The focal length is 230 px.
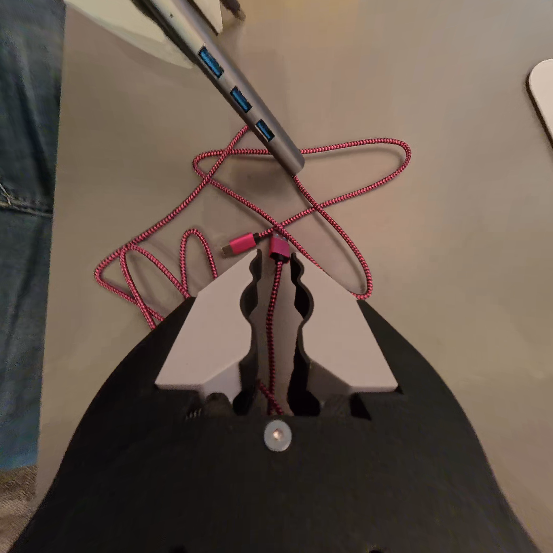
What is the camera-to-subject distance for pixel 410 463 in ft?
0.15

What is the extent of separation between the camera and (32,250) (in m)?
0.21

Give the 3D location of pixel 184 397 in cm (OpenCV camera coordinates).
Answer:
(-2.4, 3.1, 6.0)

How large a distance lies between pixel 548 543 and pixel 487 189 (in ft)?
0.78

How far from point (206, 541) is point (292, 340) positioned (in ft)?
0.41

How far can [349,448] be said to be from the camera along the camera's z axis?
0.05 m

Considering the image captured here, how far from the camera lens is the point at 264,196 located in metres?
0.18

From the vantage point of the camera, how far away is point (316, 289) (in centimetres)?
10.0

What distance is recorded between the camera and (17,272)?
199 millimetres

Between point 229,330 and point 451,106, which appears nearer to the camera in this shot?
point 229,330

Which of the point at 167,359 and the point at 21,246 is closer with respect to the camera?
the point at 167,359

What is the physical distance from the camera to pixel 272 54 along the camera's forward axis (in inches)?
8.22

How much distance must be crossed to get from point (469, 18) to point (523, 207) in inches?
7.78

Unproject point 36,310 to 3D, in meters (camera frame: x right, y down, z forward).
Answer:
(-0.212, 0.030, 0.205)

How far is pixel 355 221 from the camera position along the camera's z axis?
0.18m

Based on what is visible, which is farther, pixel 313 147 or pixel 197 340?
pixel 313 147

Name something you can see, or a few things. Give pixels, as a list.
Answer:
- pink-and-black braided cable [344,146]

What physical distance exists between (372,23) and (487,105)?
0.13m
